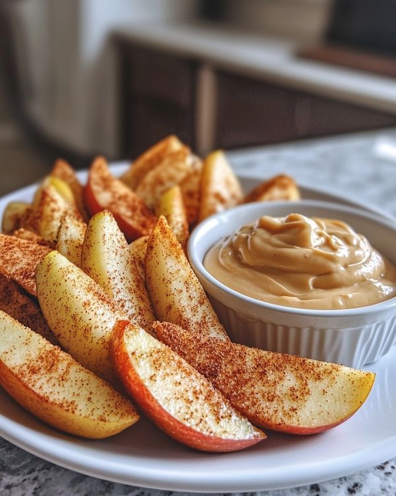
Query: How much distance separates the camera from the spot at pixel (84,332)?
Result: 29.8 centimeters
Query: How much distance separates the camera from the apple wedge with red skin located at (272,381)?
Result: 29.7 centimeters
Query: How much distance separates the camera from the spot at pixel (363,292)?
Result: 34.7 centimeters
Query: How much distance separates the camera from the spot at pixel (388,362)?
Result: 34.5 centimeters
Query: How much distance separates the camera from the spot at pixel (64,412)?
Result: 27.7 centimeters
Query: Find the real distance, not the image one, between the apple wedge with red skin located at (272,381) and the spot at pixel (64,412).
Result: 6.9 centimeters
